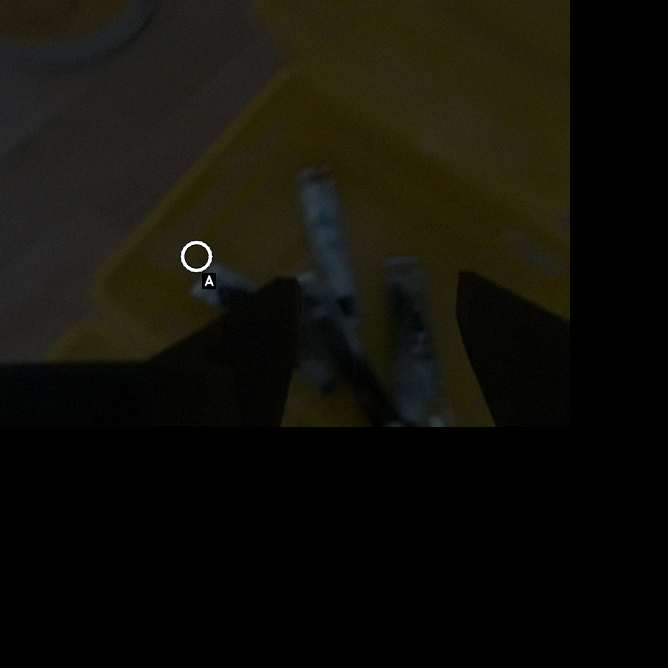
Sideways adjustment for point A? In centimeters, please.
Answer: My estimate is 7.1 centimeters left.
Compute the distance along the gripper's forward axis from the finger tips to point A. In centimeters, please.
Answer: 4.9 centimeters or so.
